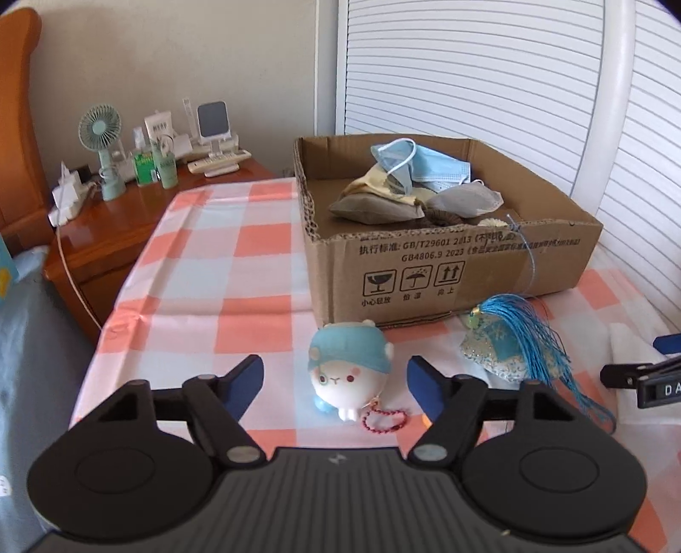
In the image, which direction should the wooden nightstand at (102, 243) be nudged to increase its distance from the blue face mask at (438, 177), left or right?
Left.

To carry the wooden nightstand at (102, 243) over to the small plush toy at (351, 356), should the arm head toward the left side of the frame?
No.

